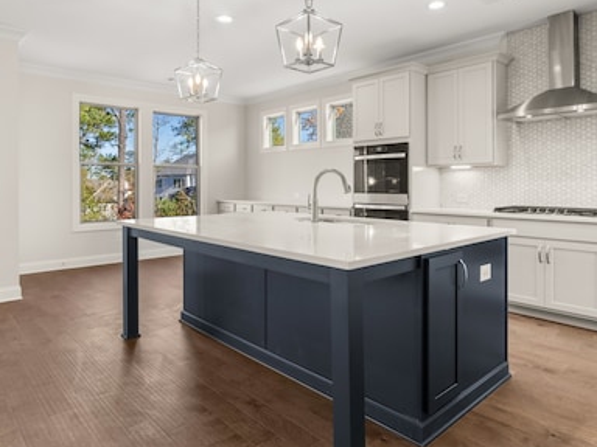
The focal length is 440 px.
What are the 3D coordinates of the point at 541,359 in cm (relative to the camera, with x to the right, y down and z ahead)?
(162, 89, 303)

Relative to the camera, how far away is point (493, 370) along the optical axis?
2.60 m

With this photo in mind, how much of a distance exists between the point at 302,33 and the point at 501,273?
1.79 metres

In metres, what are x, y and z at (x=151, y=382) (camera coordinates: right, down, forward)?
(-0.86, 0.92, 2.68)

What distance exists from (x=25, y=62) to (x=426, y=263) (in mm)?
5719

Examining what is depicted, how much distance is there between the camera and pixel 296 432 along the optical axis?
216 centimetres

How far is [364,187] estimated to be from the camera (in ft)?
17.4

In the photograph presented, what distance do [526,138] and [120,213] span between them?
5461mm

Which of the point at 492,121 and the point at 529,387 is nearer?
the point at 529,387

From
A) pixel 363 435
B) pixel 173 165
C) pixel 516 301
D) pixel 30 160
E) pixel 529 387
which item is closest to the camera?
pixel 363 435

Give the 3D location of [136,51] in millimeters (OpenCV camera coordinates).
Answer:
(-1910, -2030, 5048)

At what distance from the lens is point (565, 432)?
7.09 feet

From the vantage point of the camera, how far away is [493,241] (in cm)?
254

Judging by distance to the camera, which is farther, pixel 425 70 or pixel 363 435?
pixel 425 70

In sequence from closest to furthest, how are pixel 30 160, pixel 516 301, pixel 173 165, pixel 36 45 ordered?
pixel 516 301, pixel 36 45, pixel 30 160, pixel 173 165

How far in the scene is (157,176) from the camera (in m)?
6.92

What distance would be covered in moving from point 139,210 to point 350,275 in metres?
5.69

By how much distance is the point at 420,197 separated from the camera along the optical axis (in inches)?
193

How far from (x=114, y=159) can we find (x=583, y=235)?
589 cm

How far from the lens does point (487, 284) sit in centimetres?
249

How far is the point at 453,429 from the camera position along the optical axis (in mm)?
2192

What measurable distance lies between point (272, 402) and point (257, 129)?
5.84 meters

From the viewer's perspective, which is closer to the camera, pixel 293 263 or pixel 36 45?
pixel 293 263
